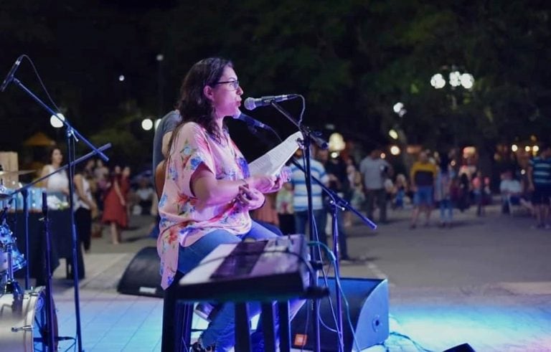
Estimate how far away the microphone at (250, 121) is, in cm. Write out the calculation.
Edges: (236, 113), (270, 129)
Actual size across the line of sight ≈ 22.1 cm
Size in pixels = √((270 - 236)² + (129 - 113)²) = 38 px
Focal length ≈ 860 px
Depth = focal length × actual size / size in pixels = 860 × 22.1 / 38 = 500.2 cm
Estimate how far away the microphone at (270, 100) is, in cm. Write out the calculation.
Edges: (243, 101), (297, 97)
Actual size across the line of sight ≈ 32.2 cm
Size in pixels = √((297 - 243)² + (101 - 97)²) = 54 px
Depth = focal length × actual size / size in pixels = 860 × 32.2 / 54 = 512.8 cm
